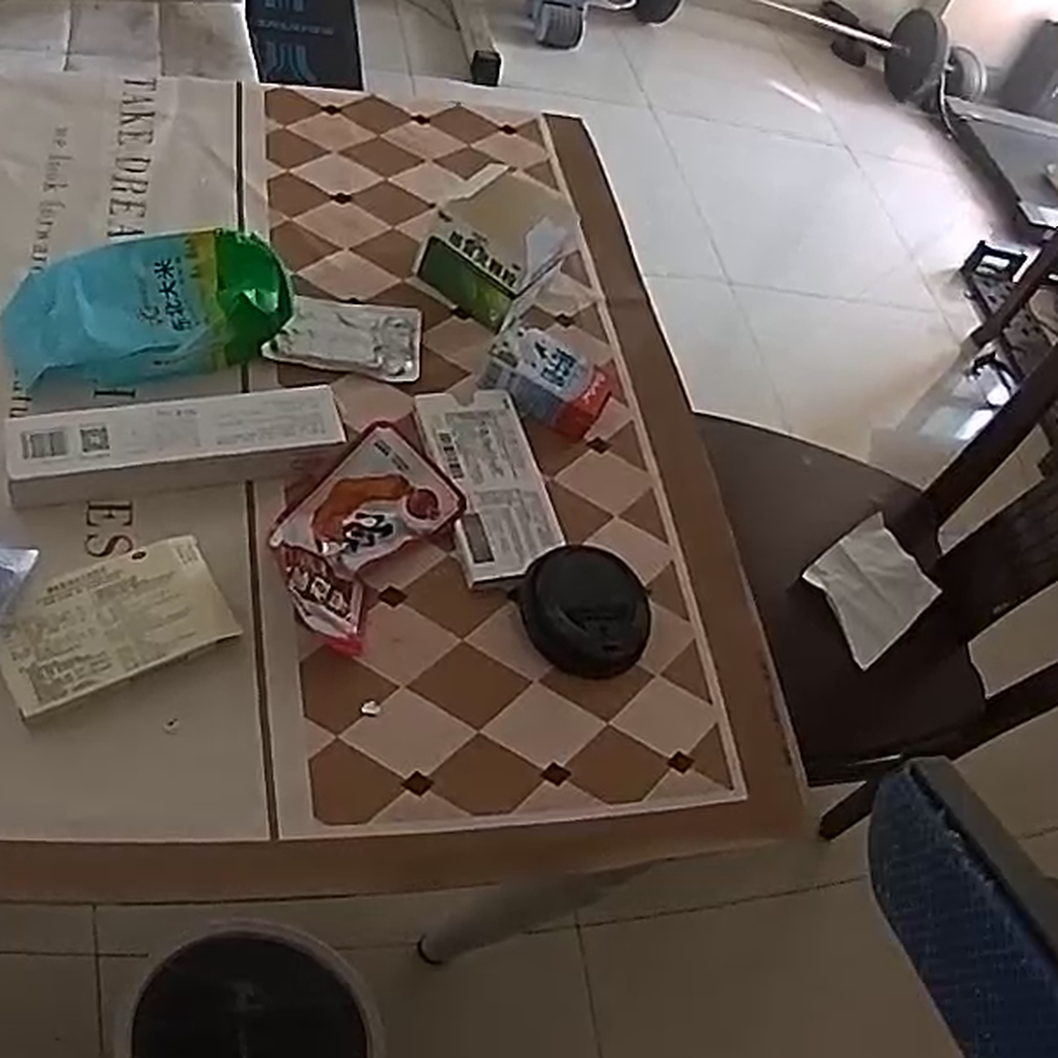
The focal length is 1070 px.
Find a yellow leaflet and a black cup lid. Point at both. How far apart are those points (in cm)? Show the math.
Yellow leaflet: at (113, 648), depth ≈ 55.1 cm
Black cup lid: at (583, 608), depth ≈ 63.0 cm
Difference across the image ≈ 26.3 cm
Depth difference = 63.0 - 55.1 = 7.9 cm
Distance = √(difference across the image² + depth difference²) = √(26.3² + 7.9²) = 27.5 cm
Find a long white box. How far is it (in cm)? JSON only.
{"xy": [174, 448], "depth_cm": 62.7}
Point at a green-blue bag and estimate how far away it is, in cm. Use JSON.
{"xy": [148, 300], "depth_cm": 67.4}
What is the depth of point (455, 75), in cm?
227.6
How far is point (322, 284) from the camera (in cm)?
76.6
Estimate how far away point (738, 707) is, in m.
0.63
